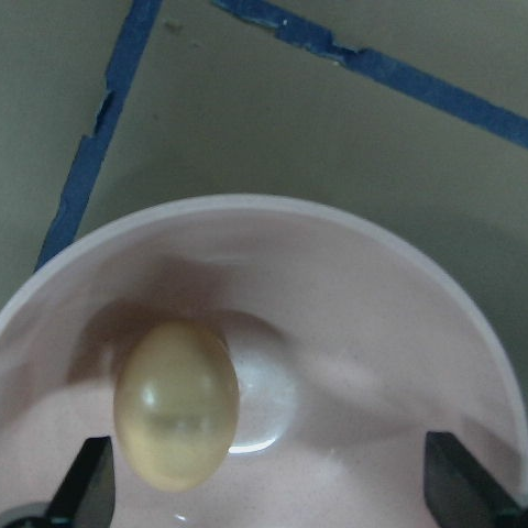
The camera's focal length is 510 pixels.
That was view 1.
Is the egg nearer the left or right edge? left
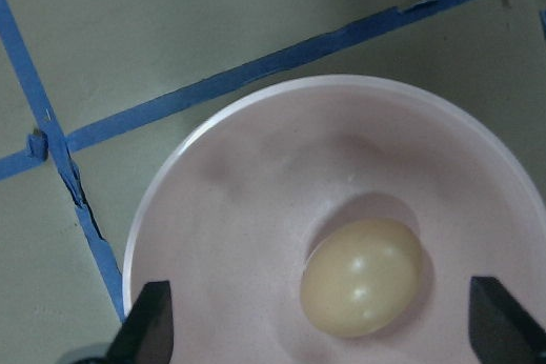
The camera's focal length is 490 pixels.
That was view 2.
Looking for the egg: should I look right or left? right
